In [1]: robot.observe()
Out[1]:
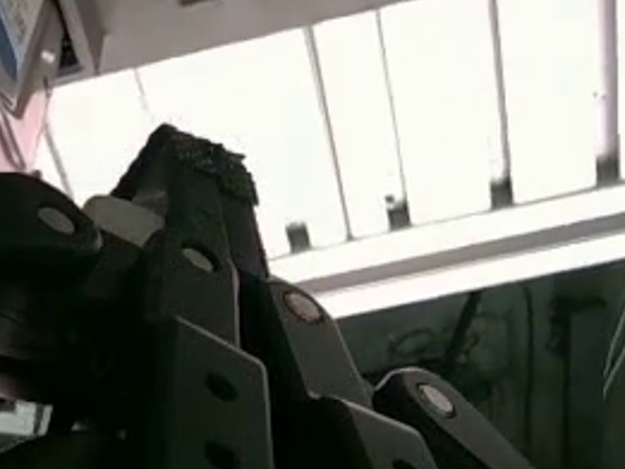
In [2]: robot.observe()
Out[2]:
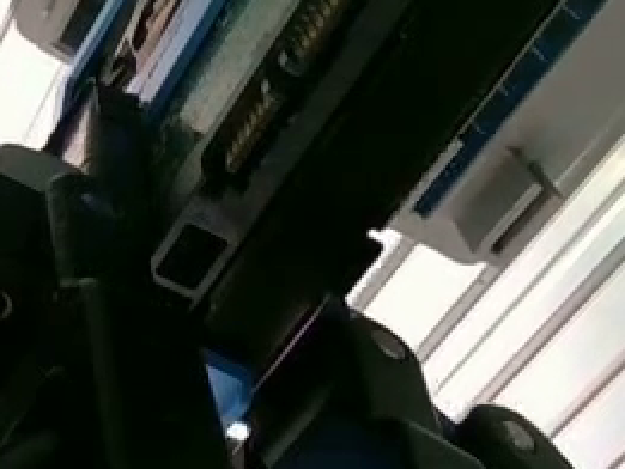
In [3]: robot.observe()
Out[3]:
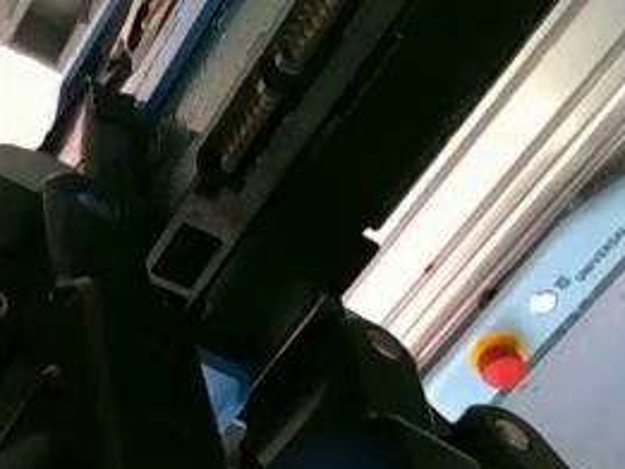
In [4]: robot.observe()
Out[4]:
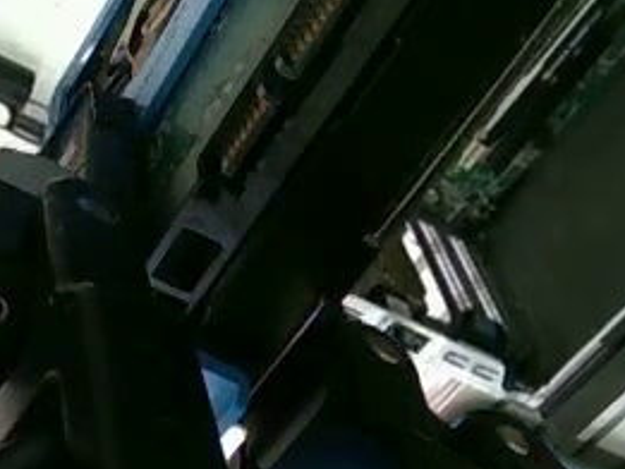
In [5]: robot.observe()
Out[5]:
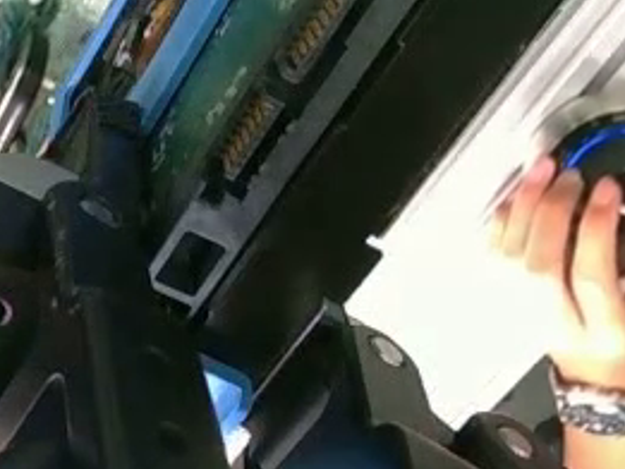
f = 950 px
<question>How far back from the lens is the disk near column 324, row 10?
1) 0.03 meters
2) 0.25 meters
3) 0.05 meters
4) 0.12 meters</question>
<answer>4) 0.12 meters</answer>
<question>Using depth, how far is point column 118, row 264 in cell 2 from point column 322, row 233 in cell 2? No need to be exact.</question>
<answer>0.03 meters.</answer>
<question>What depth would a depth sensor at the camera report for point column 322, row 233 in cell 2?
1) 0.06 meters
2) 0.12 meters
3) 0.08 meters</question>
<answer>2) 0.12 meters</answer>
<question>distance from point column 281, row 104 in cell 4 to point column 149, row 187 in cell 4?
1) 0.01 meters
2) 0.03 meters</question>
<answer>2) 0.03 meters</answer>
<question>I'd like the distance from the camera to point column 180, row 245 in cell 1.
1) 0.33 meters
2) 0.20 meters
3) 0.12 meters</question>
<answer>3) 0.12 meters</answer>
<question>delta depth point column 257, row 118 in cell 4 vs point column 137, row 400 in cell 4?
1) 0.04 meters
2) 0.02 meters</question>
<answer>1) 0.04 meters</answer>
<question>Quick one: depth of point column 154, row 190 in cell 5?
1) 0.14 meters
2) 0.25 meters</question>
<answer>1) 0.14 meters</answer>
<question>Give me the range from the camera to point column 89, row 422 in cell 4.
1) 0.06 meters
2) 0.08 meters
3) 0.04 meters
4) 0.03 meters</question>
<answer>2) 0.08 meters</answer>
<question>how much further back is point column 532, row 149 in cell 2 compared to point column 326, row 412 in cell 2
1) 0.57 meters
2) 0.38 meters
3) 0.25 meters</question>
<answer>3) 0.25 meters</answer>
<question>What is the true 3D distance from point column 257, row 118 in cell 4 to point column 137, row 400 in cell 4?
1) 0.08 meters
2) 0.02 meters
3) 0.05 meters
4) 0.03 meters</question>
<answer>3) 0.05 meters</answer>
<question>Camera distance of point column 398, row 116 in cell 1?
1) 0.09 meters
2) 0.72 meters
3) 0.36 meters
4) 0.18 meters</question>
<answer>3) 0.36 meters</answer>
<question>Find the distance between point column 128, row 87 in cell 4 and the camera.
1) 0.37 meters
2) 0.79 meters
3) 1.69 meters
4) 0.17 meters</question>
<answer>4) 0.17 meters</answer>
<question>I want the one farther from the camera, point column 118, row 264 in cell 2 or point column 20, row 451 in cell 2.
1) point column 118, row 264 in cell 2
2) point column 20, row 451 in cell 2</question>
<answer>1) point column 118, row 264 in cell 2</answer>
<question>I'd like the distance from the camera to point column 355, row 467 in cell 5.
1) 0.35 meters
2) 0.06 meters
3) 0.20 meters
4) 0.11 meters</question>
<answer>4) 0.11 meters</answer>
